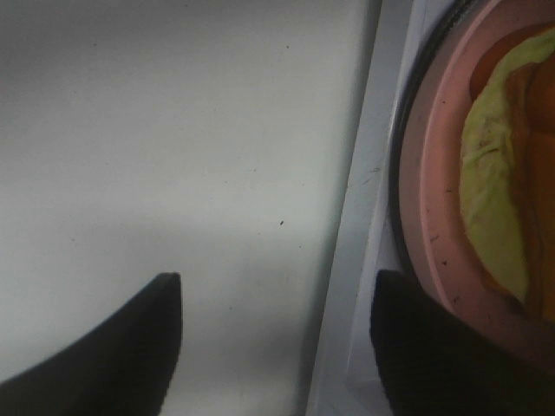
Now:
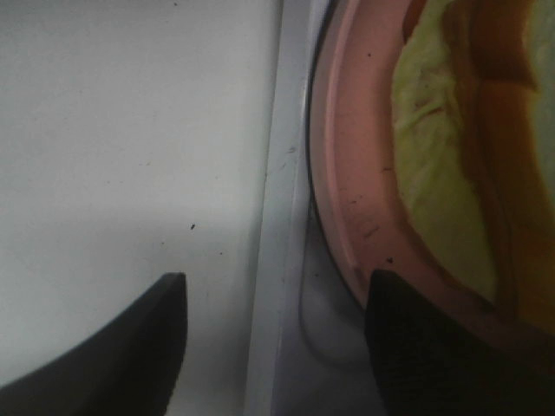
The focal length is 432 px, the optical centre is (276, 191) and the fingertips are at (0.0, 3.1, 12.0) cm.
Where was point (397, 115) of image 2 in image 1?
[465, 151]
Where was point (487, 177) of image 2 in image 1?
[532, 204]
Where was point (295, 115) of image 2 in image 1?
[382, 142]
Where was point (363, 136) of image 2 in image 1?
[435, 164]
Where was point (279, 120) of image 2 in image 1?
[364, 143]
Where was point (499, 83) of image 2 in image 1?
[549, 134]
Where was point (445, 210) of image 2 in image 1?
[495, 227]
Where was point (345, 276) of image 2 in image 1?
[416, 272]
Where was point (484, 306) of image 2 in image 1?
[514, 307]
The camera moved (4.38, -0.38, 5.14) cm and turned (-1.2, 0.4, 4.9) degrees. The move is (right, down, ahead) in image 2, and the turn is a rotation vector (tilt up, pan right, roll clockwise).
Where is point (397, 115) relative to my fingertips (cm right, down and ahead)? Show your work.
In image 1: (465, 151)
Lens distortion: small
With the camera's turn undone = (465, 151) rotated by (1.2, -0.4, -4.9) degrees = (457, 126)
Shift in x = 457 - 397 = 60 px
Pixels from centre = 457 - 276 = 181 px
Depth = (focal length × move right - pixels from centre × move ahead) / shift = (432 × 4.38 - 181 × 5.14) / 60 = (1892.16 - 930.34) / 60 = 961.82 / 60 = 16.0 cm
Right of the camera = (x - centre x) × depth / focal length = (397 - 276) × 16.0 / 432 = 4.5 cm
Down from the camera = (y - centre y) × depth / focal length = (115 - 191) × 16.0 / 432 = -2.8 cm
From the fingertips = (right, down, depth) - fingertips = (4.5, -2.8, 16.0) - (0.0, 3.1, 12.0) = (4.5, -5.9, 4.0) cm
Between the fingers? no
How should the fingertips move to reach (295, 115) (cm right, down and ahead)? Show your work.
In image 1: (382, 142)
Lens distortion: small
With the camera's turn undone = (382, 142) rotated by (1.2, -0.4, -4.9) degrees = (374, 124)
Shift in x = 374 - 295 = 79 px
Pixels from centre = 374 - 276 = 98 px
Depth = (focal length × move right - pixels from centre × move ahead) / shift = (432 × 4.38 - 98 × 5.14) / 79 = (1892.16 - 503.72) / 79 = 1388.44 / 79 = 17.6 cm
Right of the camera = (x - centre x) × depth / focal length = (295 - 276) × 17.6 / 432 = 0.8 cm
Down from the camera = (y - centre y) × depth / focal length = (115 - 191) × 17.6 / 432 = -3.1 cm
From the fingertips = (right, down, depth) - fingertips = (0.8, -3.1, 17.6) - (0.0, 3.1, 12.0) = (0.8, -6.2, 5.6) cm
Between the fingers? no
